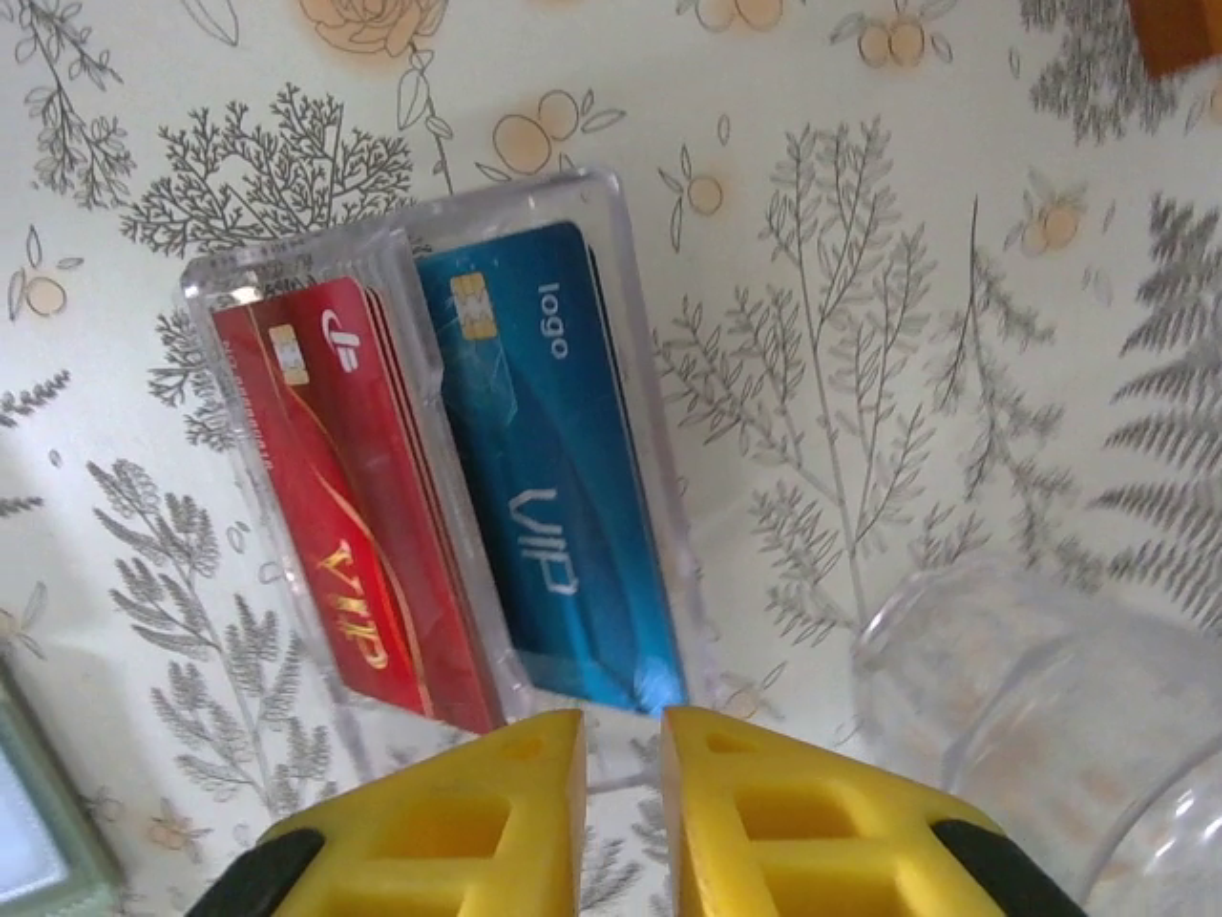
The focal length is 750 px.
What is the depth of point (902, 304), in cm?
18.5
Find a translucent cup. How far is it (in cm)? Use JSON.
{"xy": [1058, 707], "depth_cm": 14.1}
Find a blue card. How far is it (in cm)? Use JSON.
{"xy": [531, 392], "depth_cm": 12.5}
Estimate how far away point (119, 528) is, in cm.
16.2
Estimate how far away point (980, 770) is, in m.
0.149
